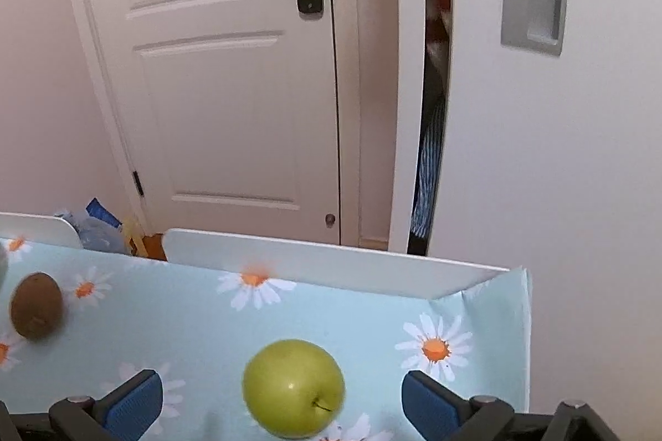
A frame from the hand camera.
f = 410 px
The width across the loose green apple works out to 5.5 centimeters.
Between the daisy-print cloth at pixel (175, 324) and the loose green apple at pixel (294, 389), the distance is 12.9 centimeters.
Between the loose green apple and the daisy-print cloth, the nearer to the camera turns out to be the loose green apple.
